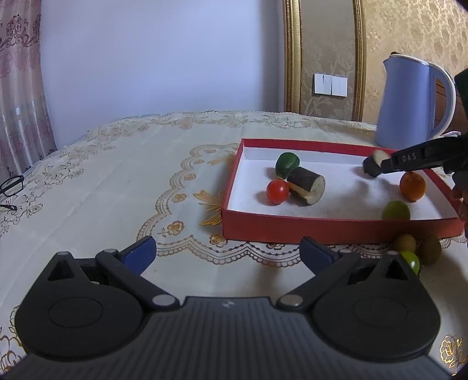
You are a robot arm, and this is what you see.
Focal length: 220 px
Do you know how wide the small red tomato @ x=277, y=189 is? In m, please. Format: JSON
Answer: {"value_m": 0.027}
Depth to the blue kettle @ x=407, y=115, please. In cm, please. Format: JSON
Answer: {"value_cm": 33.9}
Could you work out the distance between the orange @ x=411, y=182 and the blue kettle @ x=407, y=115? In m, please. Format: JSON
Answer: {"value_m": 0.233}
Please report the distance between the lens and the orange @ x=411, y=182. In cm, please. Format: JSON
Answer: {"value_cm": 22.2}
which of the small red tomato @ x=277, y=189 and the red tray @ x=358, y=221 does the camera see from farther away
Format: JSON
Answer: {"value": "small red tomato"}
